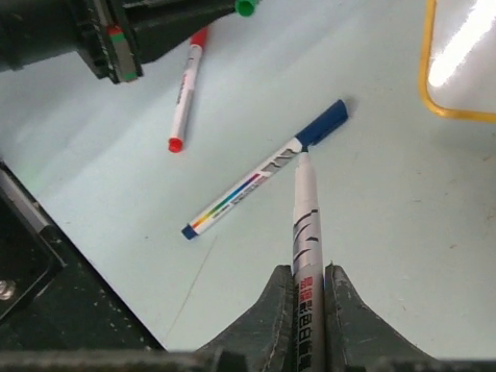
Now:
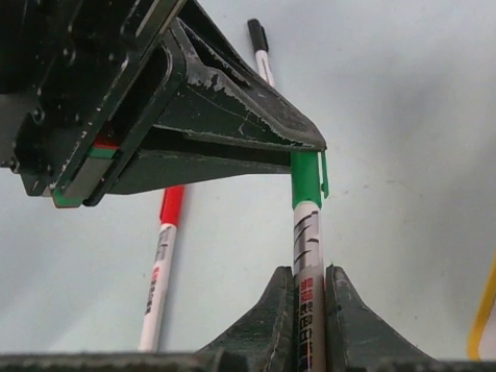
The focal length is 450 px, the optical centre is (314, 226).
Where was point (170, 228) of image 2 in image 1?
[196, 48]
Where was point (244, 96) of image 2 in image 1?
out of view
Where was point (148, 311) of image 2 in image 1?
[178, 102]
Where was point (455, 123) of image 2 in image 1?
out of view
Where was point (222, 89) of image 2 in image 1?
out of view
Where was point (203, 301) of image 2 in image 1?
[220, 96]
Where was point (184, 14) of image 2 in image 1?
out of view
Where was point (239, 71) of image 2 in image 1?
out of view
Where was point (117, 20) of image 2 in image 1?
out of view
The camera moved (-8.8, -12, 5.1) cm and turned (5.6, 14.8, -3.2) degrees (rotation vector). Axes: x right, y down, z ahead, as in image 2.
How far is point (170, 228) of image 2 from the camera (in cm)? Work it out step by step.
In image 1: (196, 48)
Lens distortion: small
Corrected for the turn = (196, 48) rotated by (-5.6, -14.8, 3.2) degrees = (77, 72)
Parallax in y = 72 − 228 = -156 px
Pixels from centre = 72 − 226 = -154 px
Depth = (focal length × move down − pixels from centre × move ahead) / parallax = (450 × (-12) − (-154) × 5.1) / (-156) = (-5400 − (-785.4)) / (-156) = -4614.6 / (-156) = 29.6 cm
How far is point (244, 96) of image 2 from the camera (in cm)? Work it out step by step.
In image 1: out of view, so can't triangulate
Estimated depth ≈ 12.8 cm
